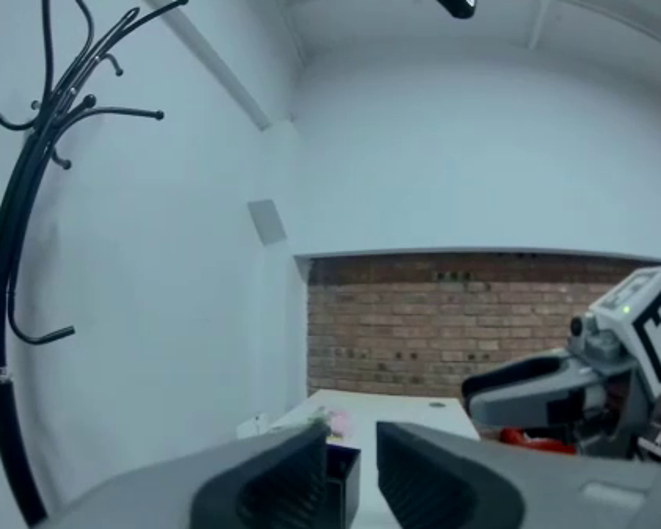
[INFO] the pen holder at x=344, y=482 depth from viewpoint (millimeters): 219
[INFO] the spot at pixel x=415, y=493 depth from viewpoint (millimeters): 57
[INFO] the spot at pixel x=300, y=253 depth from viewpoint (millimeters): 1216
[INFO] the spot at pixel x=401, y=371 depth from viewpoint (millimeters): 1066
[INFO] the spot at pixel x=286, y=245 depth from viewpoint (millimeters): 1194
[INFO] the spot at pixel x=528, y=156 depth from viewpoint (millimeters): 981
